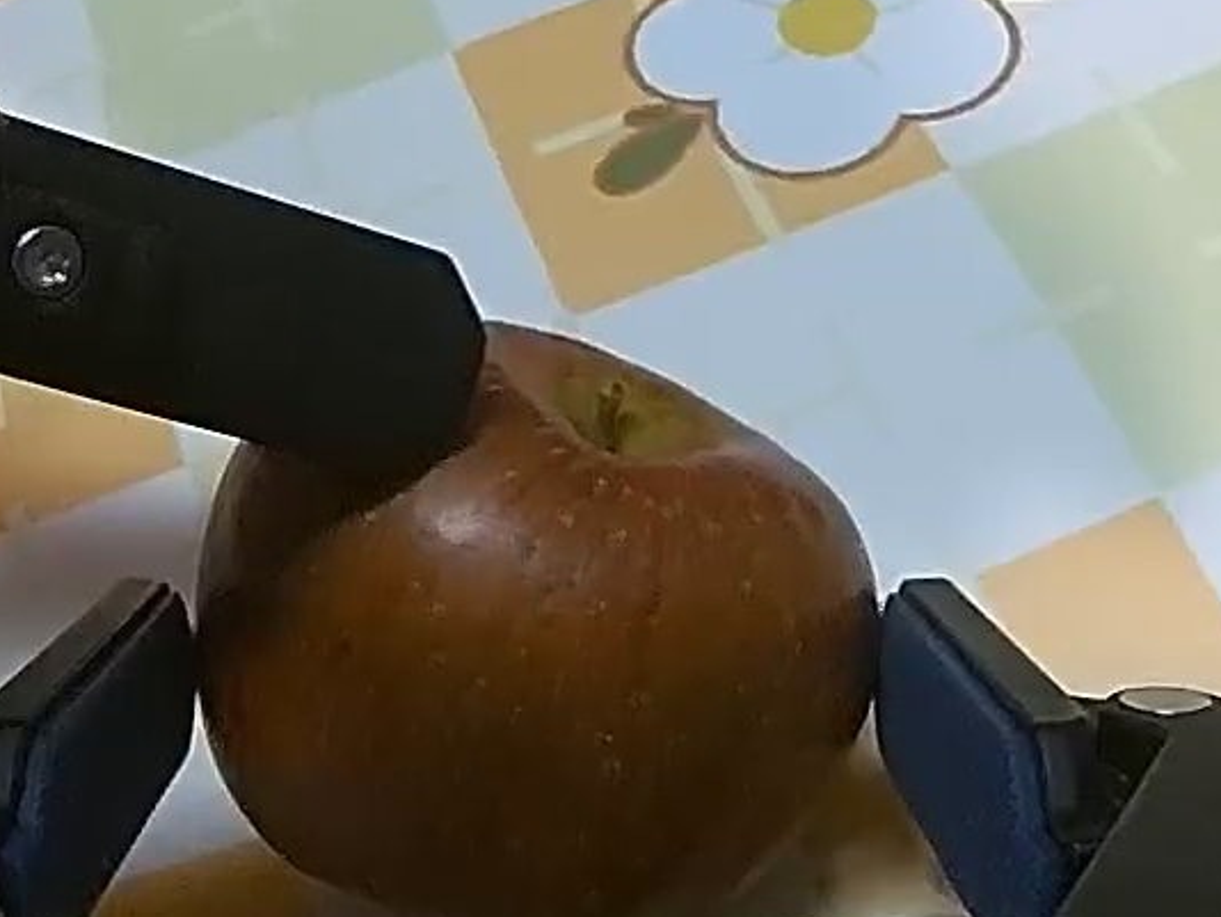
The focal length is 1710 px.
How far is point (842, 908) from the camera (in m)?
0.169
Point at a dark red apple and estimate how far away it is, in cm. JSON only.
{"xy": [529, 696], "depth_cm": 12.6}
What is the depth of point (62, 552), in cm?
22.1
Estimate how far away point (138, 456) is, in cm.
22.8
